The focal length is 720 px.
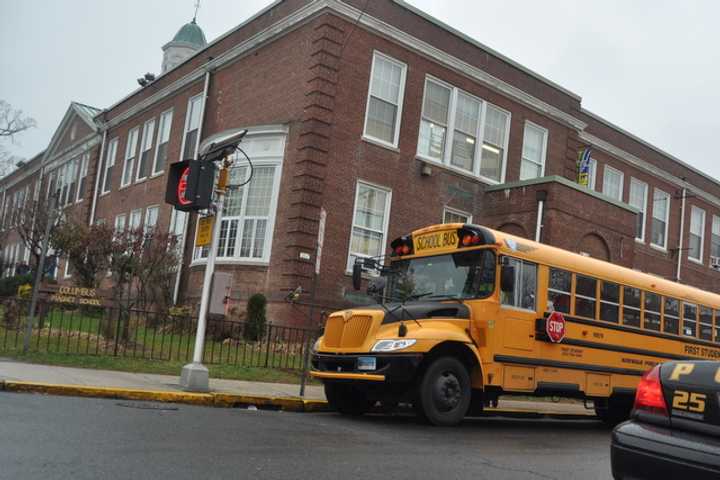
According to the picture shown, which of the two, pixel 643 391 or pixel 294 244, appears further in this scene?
pixel 294 244

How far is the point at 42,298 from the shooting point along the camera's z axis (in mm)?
15281

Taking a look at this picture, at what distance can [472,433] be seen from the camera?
363 inches

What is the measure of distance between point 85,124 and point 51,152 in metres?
7.51

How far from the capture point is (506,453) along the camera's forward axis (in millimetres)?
7668

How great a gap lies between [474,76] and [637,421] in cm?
1975

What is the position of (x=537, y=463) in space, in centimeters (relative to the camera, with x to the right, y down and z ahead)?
(177, 223, 718)

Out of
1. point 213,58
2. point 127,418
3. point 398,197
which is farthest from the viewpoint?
point 213,58

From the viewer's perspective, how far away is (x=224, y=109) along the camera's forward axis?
2405cm

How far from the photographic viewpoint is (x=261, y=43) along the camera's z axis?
2227 cm

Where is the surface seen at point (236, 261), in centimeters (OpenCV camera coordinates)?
(-347, 60, 2027)

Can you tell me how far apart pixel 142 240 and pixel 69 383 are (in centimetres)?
805

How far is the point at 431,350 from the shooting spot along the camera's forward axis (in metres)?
9.40

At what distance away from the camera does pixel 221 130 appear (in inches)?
936

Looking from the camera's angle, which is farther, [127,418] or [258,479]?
[127,418]

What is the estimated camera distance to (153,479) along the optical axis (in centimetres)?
503

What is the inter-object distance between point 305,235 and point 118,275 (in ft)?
15.7

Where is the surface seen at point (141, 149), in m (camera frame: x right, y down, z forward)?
(-9.26, -3.84, 30.53)

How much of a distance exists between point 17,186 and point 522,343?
52382 millimetres

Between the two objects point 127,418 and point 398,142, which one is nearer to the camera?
point 127,418

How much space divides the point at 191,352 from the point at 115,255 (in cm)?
333

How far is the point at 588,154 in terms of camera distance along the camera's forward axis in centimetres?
2641

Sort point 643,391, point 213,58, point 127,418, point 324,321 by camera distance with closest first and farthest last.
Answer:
1. point 643,391
2. point 127,418
3. point 324,321
4. point 213,58
